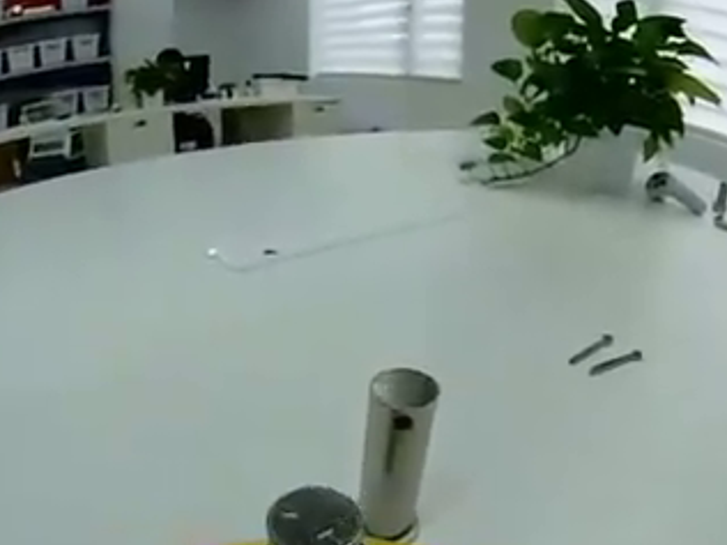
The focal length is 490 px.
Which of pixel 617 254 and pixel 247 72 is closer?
pixel 617 254

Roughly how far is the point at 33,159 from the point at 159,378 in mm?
4422

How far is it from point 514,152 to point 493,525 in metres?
0.630

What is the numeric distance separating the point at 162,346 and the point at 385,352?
128 mm

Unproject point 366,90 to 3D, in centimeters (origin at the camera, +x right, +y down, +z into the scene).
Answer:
(5.2, -141.5, 361.4)

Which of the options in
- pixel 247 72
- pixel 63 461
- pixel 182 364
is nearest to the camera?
pixel 63 461

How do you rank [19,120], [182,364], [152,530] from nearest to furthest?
[152,530], [182,364], [19,120]

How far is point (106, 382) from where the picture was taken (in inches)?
8.78

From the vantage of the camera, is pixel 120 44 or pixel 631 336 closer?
pixel 631 336

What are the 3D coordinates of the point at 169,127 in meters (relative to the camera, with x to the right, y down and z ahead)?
(-1.086, -0.861, 2.561)

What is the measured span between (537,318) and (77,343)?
0.982 ft

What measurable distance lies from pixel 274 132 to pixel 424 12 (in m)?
1.358

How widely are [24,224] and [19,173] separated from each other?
13.959 feet

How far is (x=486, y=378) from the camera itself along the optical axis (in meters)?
0.251

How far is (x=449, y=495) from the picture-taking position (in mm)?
175

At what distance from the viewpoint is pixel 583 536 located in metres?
0.154

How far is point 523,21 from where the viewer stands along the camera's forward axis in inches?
30.70

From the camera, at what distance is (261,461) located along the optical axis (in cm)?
18.6

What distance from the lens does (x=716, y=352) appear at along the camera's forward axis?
0.293 m

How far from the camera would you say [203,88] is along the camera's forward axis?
3.290 m

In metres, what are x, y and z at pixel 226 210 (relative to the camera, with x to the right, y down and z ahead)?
(-0.147, -0.070, 0.516)

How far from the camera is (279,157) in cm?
83.7

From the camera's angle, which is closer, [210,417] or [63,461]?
[63,461]
